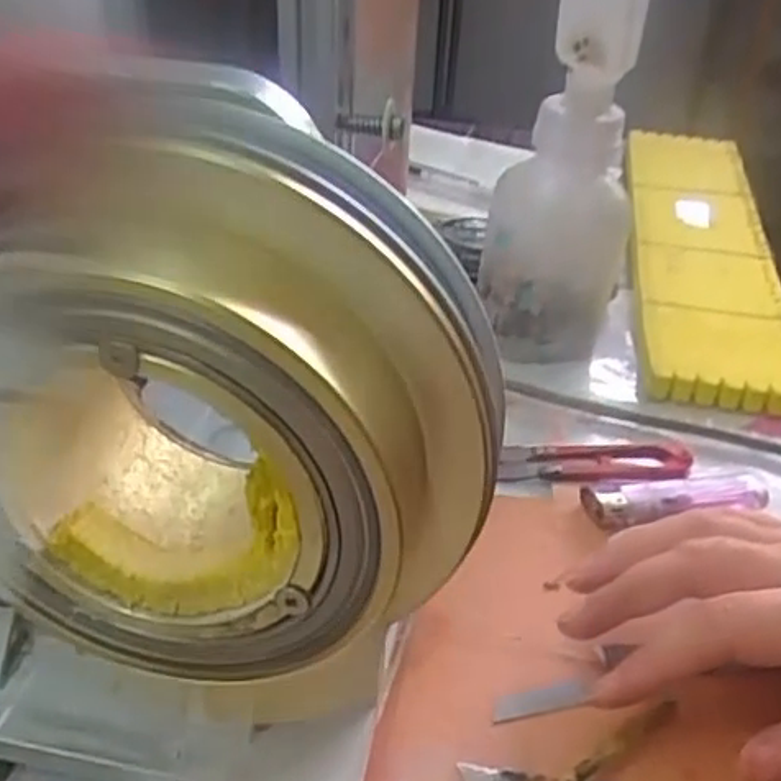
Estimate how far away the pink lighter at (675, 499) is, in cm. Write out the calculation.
Opposite edges: (584, 509), (769, 494)
Real size ≈ 7.7 cm
Size in pixels = √((769 − 584)² + (509 − 494)²) = 186 px
Focal length ≈ 950 px
Depth = focal length × real size / size in pixels = 950 × 7.7 / 186 = 39.3 cm
